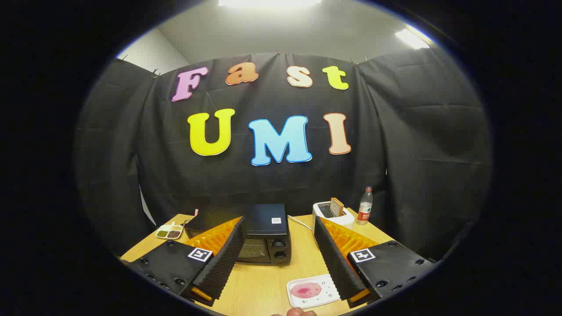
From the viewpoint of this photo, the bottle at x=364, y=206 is 598 millimetres away.
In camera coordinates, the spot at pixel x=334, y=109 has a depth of 915 millimetres.
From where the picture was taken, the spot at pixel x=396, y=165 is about 773 millimetres away.
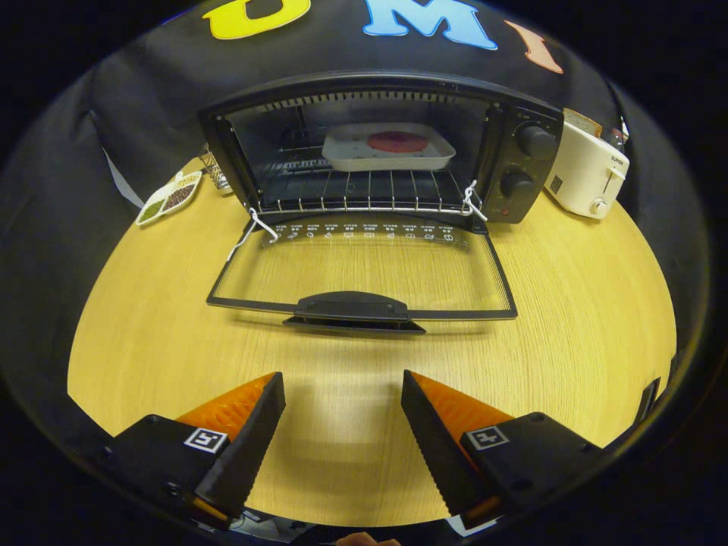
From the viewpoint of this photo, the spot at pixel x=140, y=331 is 208 millimetres away.
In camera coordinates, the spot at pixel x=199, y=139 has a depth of 517 millimetres.
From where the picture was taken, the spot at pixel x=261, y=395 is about 107 millimetres away.
